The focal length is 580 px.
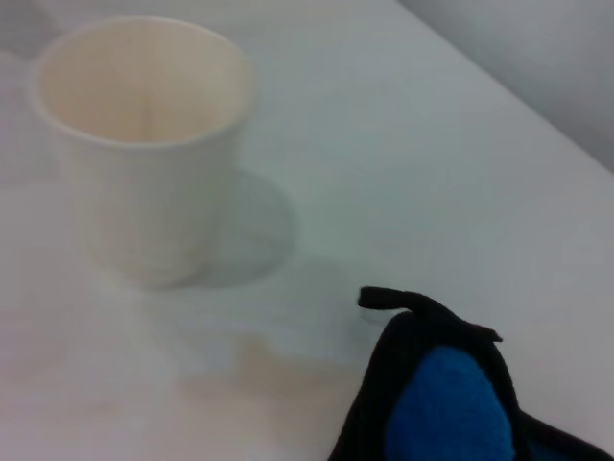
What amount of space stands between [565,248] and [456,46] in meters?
0.190

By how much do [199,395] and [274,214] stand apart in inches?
3.59

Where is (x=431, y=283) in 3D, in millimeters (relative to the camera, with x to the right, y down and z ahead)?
(50, 22, 247)

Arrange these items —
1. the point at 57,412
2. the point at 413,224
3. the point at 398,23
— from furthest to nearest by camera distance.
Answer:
the point at 398,23 > the point at 413,224 > the point at 57,412

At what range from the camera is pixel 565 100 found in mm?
353

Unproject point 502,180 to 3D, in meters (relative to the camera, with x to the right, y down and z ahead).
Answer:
(0.097, -0.027, 0.302)

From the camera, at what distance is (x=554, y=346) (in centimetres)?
23.6

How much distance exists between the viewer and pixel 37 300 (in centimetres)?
21.3

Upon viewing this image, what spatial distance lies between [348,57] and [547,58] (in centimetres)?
11.8

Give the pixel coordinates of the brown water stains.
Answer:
(272, 379)

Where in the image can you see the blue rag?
[445, 415]

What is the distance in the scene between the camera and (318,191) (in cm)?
27.4

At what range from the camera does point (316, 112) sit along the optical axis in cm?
31.6

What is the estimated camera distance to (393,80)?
0.349m

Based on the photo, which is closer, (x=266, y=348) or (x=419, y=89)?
(x=266, y=348)

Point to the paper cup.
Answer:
(144, 144)

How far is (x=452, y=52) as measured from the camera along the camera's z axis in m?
0.383

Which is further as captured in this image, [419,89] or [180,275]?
[419,89]

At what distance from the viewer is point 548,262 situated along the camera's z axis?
10.50 inches

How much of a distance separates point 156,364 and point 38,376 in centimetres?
3.8
